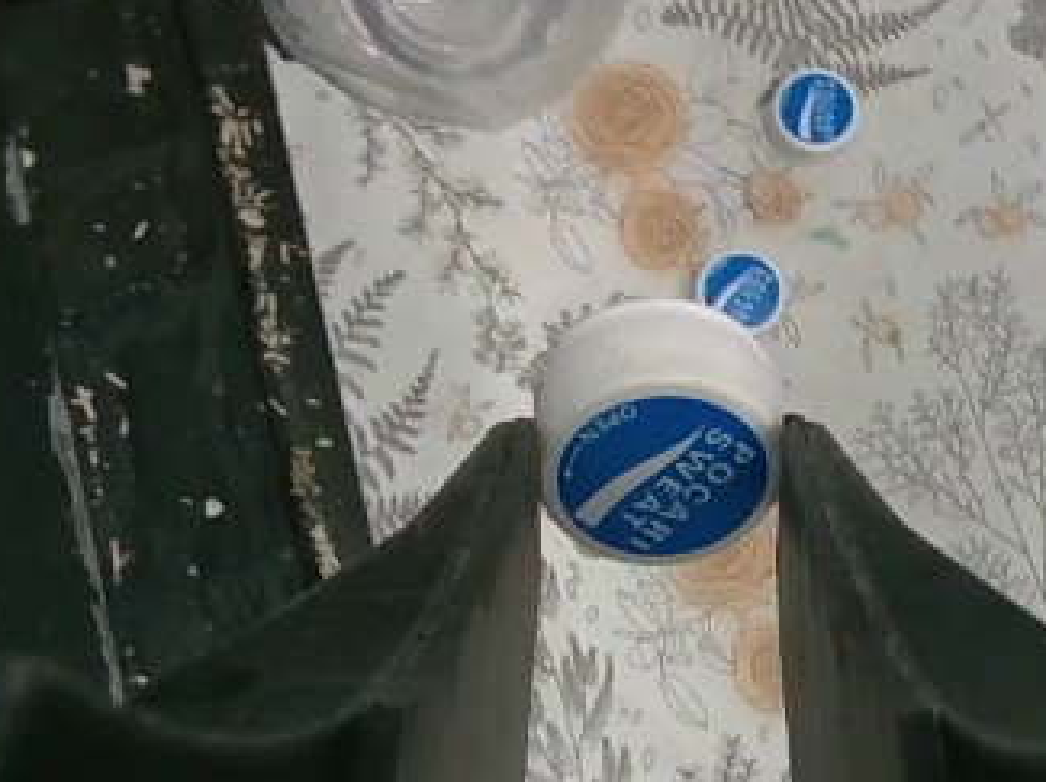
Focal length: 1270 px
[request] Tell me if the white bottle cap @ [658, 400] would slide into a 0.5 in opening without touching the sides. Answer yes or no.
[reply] no
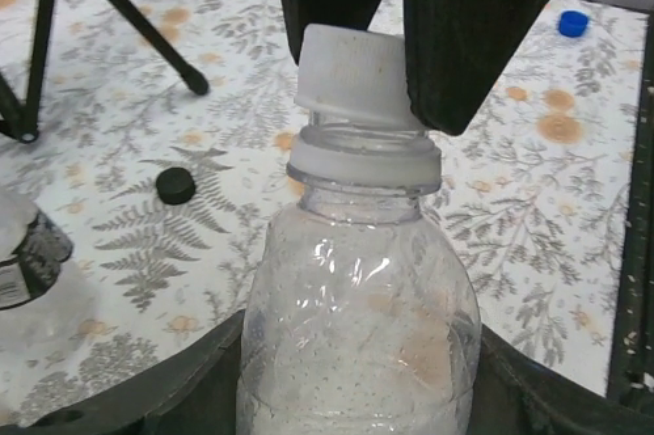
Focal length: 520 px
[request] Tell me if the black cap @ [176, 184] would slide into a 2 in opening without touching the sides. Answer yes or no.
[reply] yes
